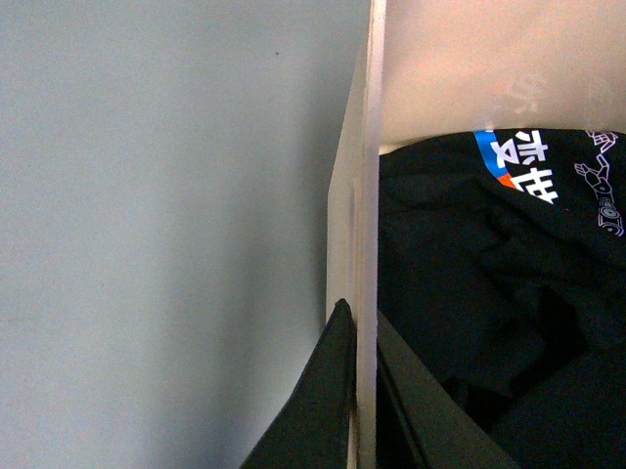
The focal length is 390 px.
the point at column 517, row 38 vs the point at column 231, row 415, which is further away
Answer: the point at column 231, row 415
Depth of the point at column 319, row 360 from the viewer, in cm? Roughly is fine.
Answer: 7 centimetres
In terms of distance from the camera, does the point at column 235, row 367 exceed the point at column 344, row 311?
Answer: yes
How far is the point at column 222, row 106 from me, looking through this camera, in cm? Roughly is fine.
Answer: 30 centimetres
